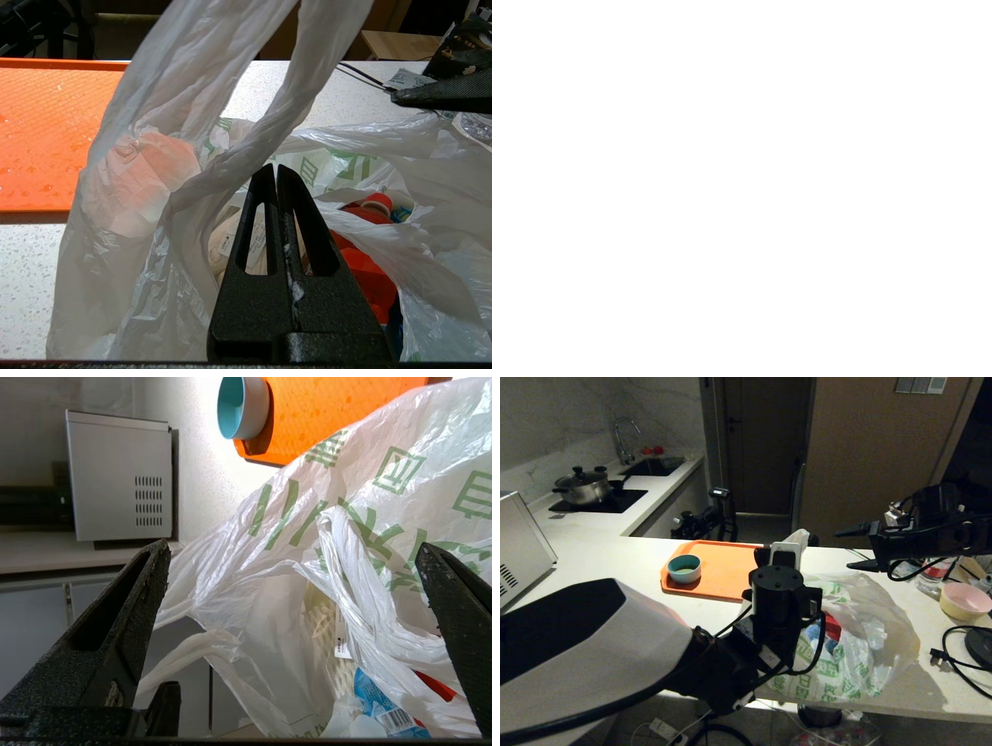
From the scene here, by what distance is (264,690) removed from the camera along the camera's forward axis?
0.32m

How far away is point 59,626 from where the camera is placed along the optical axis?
848mm

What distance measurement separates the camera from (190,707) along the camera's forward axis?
1103 mm

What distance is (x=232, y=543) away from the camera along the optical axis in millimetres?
263
